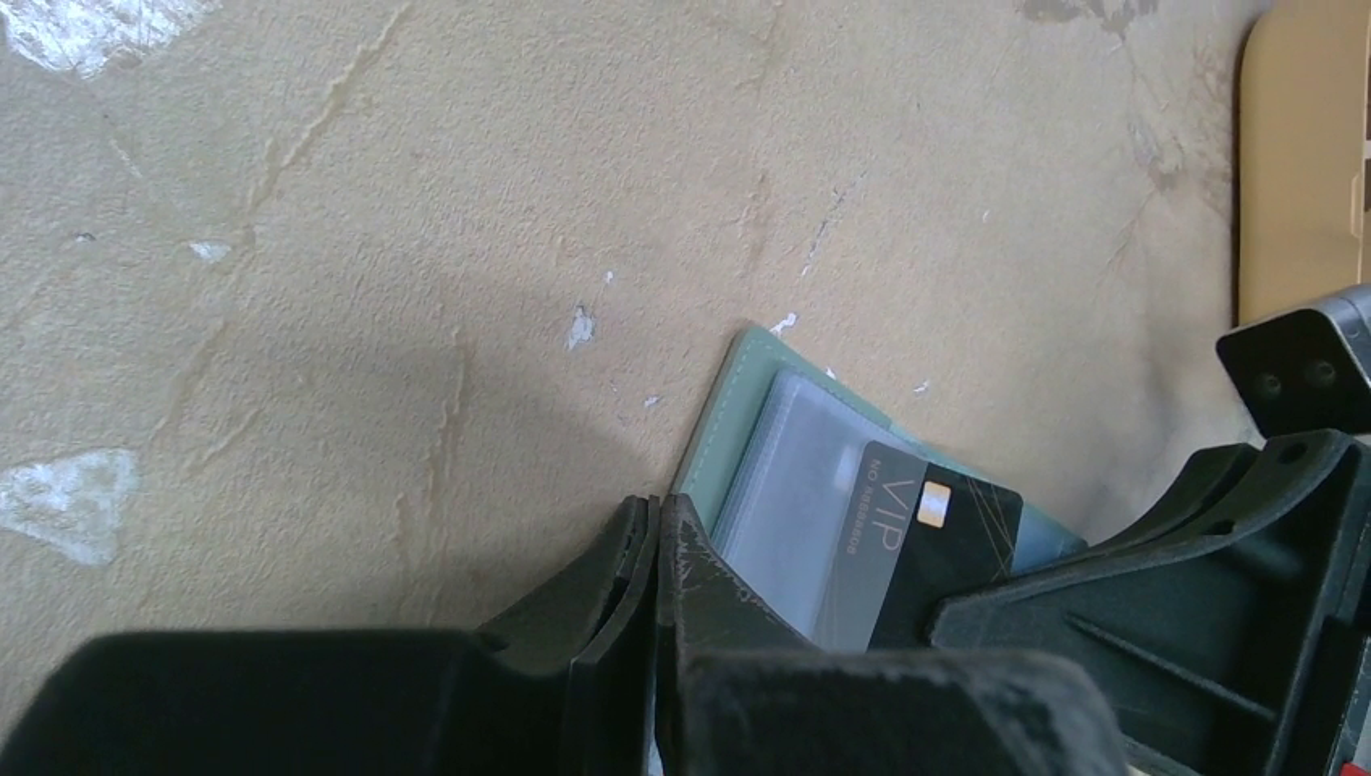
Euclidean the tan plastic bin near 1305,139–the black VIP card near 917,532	25.5 cm
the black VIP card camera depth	18.2 cm
